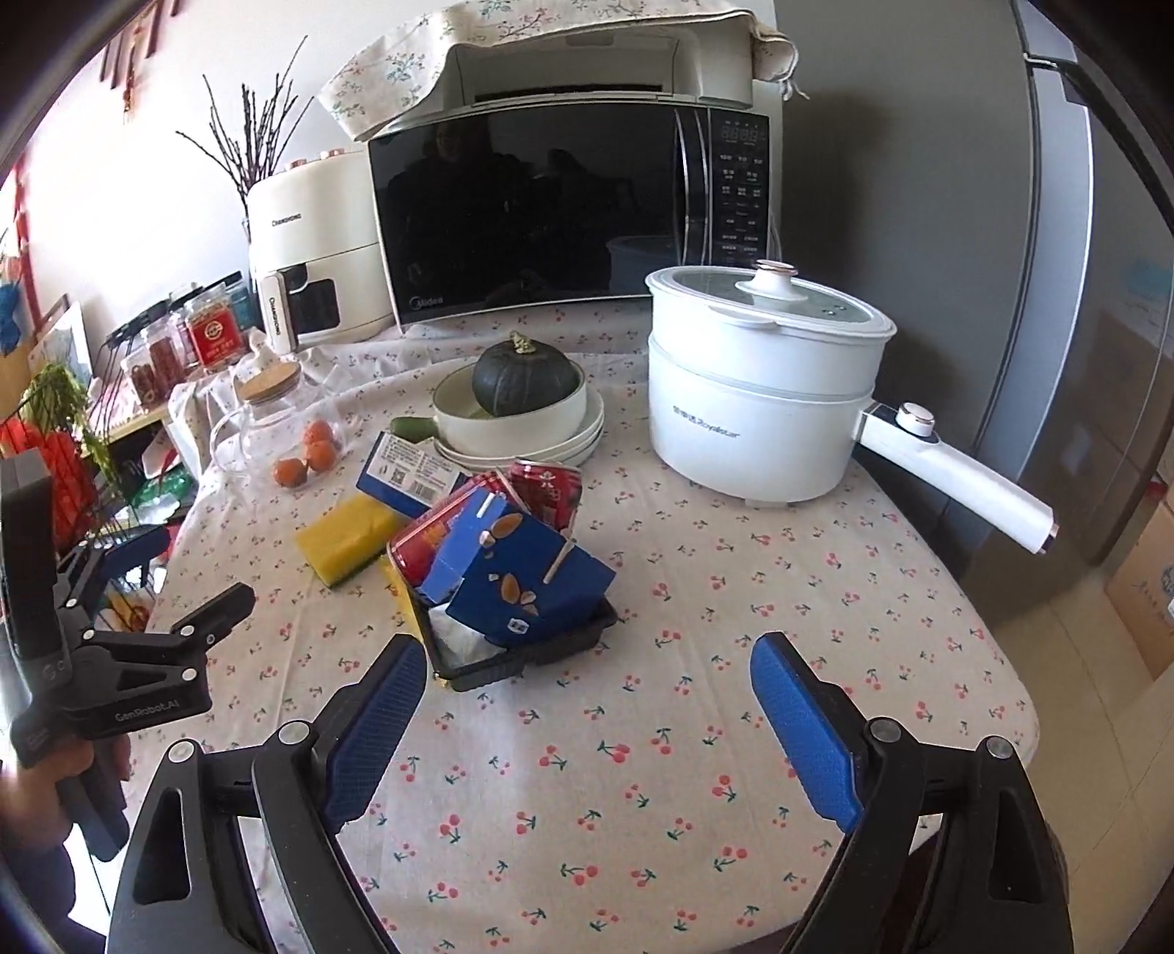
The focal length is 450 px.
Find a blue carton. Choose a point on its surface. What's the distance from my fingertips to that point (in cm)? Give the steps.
Where the fingertips would meet: pixel (593, 639), depth ≈ 12.9 cm
Blue carton: pixel (495, 558), depth ≈ 23.2 cm
Forward = object depth − fingertip depth = 23.2 − 12.9 = 10.3 cm
Right of the fingertips ≈ -5.0 cm
Down from the fingertips ≈ -1.4 cm
Total distance = √(forward² + right² + down²) = √(10.3² + (-5.0)² + (-1.4)²) = 11.5 cm
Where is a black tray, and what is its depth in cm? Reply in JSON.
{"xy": [467, 677], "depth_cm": 23.3}
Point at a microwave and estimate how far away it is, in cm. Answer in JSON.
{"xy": [548, 200], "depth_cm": 39.7}
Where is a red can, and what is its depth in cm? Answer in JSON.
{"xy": [552, 488], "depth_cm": 28.2}
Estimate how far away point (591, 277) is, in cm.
46.8
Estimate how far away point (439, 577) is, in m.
0.23
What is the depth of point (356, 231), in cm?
45.0
